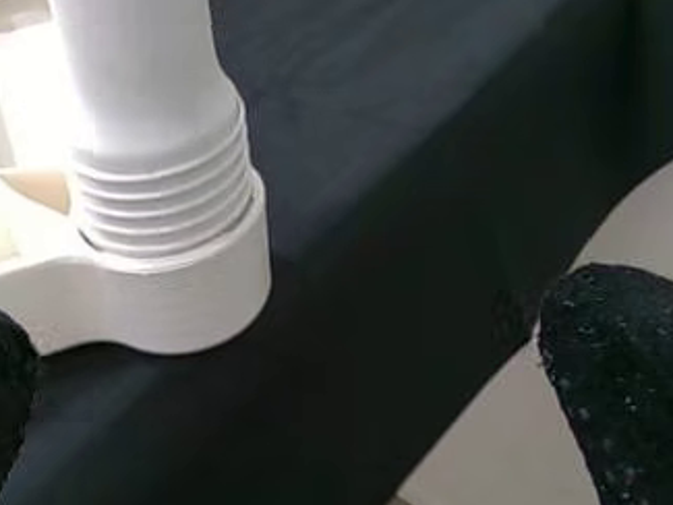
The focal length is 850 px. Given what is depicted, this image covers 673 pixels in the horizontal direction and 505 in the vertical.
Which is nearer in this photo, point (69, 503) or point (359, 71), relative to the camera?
point (69, 503)

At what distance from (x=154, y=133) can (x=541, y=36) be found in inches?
9.19

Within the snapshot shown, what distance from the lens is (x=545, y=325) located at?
0.108m

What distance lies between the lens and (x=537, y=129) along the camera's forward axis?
38.0 cm

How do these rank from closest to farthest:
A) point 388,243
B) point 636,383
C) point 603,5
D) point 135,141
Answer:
point 636,383 → point 135,141 → point 388,243 → point 603,5

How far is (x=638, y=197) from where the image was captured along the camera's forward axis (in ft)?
1.698

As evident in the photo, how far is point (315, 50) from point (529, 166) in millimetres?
109

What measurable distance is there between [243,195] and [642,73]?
0.280 meters

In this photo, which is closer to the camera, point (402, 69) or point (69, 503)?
point (69, 503)

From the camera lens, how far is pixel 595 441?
94 mm

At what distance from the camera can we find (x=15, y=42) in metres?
0.403

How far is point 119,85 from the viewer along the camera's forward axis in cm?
20.3

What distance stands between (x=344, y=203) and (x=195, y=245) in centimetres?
9.0

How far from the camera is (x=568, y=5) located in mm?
402

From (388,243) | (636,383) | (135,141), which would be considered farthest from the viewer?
(388,243)

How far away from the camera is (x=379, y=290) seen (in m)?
0.307

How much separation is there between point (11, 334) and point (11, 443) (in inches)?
0.49

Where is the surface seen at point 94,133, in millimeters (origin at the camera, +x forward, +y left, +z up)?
(207, 61, 30)

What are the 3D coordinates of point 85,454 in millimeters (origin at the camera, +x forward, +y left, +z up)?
(224, 68, -55)

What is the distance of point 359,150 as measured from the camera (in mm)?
323

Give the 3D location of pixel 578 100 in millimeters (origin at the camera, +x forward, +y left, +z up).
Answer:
(403, -110, 70)

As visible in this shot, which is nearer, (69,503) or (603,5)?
(69,503)

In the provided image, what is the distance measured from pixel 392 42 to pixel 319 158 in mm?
98
